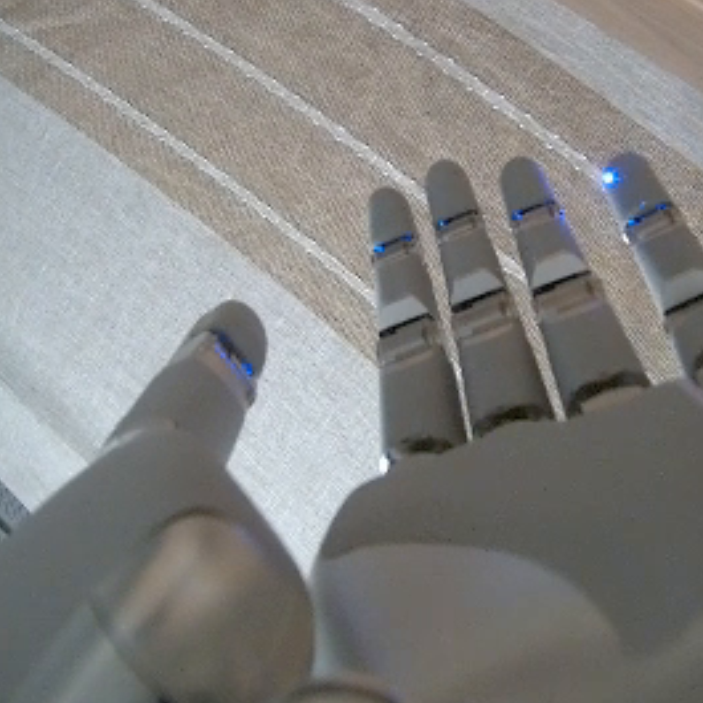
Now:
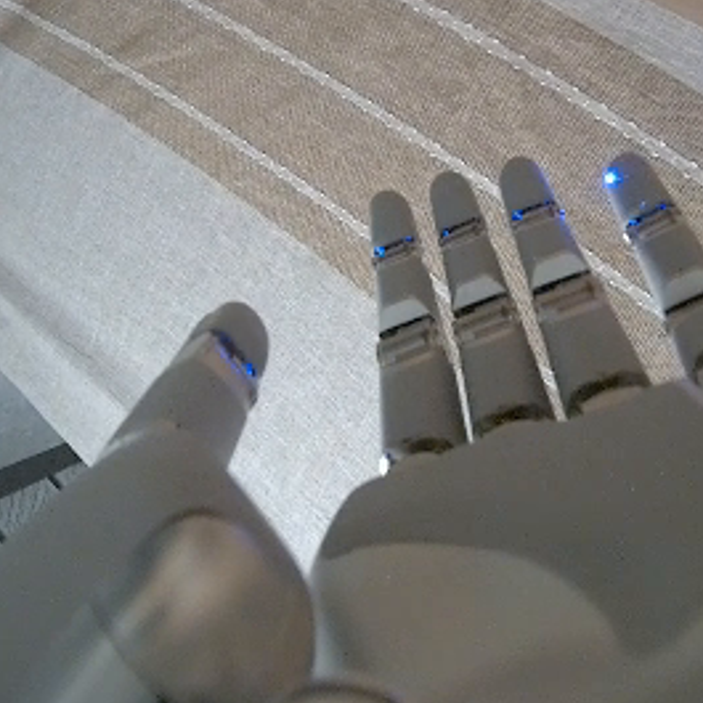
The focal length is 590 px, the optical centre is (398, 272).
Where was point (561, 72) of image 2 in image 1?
[462, 61]
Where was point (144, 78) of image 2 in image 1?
[36, 43]
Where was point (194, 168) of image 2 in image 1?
[91, 142]
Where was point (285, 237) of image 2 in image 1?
[186, 217]
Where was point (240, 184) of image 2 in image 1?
[139, 160]
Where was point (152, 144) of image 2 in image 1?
[45, 115]
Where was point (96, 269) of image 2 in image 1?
out of view
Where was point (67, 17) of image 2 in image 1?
out of view
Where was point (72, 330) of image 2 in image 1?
out of view
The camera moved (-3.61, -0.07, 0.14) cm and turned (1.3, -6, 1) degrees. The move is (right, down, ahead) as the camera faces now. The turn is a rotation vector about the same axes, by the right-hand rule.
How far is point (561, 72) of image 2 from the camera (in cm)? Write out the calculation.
Same point in image 1: (462, 61)
Lens distortion: small, but non-square pixels can throw off triangulation
Depth by eye ≈ 54.7 cm
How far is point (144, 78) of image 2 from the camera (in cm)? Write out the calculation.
Same point in image 1: (36, 43)
Lens distortion: small, but non-square pixels can throw off triangulation
Depth by eye ≈ 74.9 cm
